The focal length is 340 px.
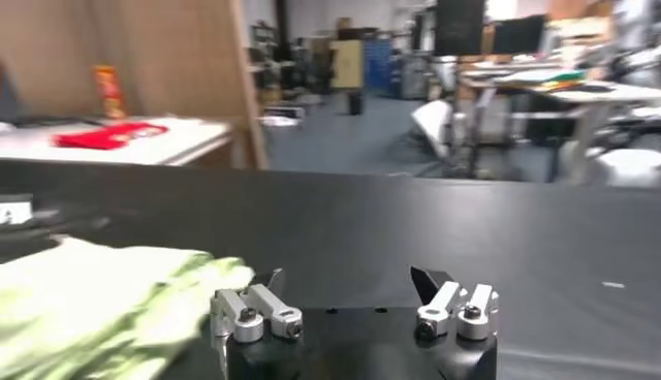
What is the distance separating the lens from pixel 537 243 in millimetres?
411

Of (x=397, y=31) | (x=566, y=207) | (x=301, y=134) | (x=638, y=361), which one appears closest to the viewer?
(x=638, y=361)

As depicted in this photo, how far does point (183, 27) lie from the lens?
4.658 ft

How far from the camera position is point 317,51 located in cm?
709.4

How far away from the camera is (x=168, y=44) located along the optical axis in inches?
57.01

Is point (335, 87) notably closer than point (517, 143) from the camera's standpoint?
No

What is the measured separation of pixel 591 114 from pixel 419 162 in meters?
1.751

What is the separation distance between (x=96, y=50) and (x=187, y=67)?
671 millimetres

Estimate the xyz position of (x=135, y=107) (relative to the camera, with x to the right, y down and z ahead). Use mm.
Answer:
(-926, -412, 1590)

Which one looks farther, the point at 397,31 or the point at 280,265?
the point at 397,31

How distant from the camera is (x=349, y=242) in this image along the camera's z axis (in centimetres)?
44.2

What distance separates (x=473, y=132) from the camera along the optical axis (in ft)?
6.874

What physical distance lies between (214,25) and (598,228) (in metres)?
1.505

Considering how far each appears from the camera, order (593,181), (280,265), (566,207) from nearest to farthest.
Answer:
(280,265) → (566,207) → (593,181)

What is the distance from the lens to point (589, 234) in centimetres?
42.0

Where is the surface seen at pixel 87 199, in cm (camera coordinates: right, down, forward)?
(-45.3, 0.8, 62.2)

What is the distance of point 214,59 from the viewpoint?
4.869 ft

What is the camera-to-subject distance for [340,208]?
0.530m

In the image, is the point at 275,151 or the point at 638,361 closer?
the point at 638,361

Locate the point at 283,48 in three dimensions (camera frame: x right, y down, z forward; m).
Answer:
(-1.022, -3.074, 7.080)

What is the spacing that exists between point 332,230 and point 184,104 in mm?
1375

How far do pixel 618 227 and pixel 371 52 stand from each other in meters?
7.385

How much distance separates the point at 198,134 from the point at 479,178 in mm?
2172
